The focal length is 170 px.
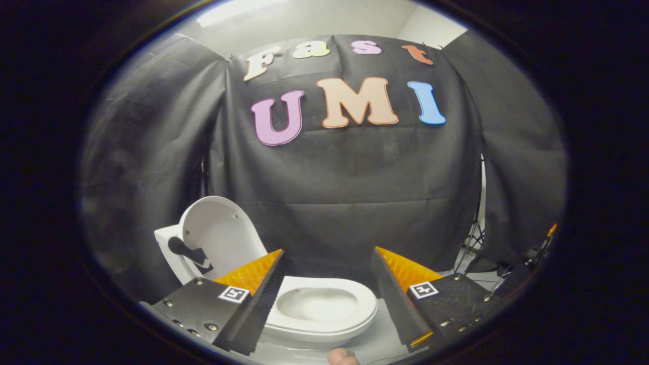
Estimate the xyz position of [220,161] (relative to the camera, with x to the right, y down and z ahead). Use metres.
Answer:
(-0.620, -0.181, 0.800)

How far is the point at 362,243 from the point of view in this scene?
2.458 ft

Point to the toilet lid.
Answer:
(218,235)

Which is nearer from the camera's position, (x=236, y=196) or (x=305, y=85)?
(x=305, y=85)

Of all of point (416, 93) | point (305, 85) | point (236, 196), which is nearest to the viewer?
point (416, 93)

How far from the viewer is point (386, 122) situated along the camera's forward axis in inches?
27.41

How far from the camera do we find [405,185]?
0.70 metres

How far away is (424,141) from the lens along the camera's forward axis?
66.9cm

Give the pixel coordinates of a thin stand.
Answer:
[474, 238]

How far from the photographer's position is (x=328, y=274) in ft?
2.61

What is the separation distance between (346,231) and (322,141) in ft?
1.63

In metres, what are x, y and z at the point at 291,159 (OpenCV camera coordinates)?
(-0.184, -0.162, 0.786)

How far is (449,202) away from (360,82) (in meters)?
0.83

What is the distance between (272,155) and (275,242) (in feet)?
1.77

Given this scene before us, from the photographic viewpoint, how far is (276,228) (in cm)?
83.4

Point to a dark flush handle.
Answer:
[185, 249]

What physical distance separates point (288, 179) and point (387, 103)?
65.8 cm

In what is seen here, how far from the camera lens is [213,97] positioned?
0.68 meters

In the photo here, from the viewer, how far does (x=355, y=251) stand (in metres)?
0.76
